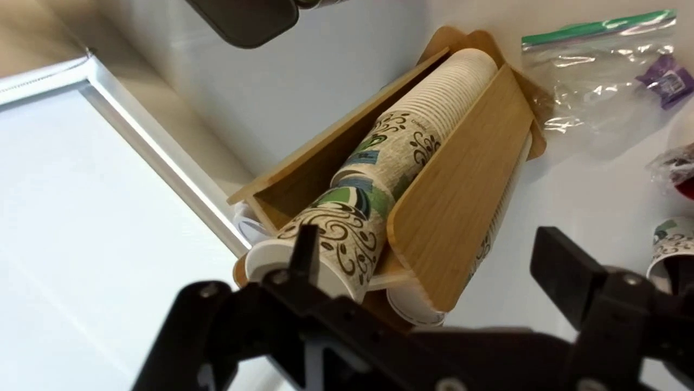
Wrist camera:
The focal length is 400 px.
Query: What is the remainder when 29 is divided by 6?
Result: Five
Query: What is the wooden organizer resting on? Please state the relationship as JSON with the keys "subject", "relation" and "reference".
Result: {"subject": "wooden organizer", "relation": "on", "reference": "white surface"}
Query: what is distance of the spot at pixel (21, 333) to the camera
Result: 0.737 meters.
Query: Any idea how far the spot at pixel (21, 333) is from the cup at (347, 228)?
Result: 0.799 meters.
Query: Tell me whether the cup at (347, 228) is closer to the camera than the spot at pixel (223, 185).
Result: Yes.
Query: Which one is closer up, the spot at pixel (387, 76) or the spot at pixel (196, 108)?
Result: The spot at pixel (387, 76).
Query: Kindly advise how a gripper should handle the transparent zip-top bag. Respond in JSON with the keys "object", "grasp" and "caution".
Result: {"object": "transparent zip-top bag", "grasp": "Pinch the bag along its green closure strip and lift gently.", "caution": "The thin plastic is flexible and may slip or fold, so confirm the grip before moving."}
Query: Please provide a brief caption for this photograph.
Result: Patterned disposable cups in a wooden holder
